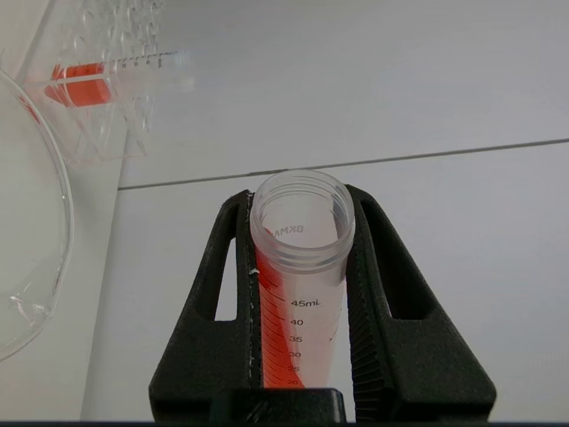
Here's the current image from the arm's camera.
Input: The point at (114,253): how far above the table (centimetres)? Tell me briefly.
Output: It's 0.0 centimetres up.
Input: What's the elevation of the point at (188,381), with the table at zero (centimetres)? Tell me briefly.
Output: It's 15.1 centimetres up.
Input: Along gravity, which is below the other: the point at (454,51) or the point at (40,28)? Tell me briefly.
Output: It's the point at (40,28).
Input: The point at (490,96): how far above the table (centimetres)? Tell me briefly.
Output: It's 43.4 centimetres up.
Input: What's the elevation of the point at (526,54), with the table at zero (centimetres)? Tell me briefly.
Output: Its height is 49.3 centimetres.
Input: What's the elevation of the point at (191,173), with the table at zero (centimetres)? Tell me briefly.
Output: It's 8.3 centimetres up.
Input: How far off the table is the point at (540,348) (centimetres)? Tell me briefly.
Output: Its height is 38.3 centimetres.
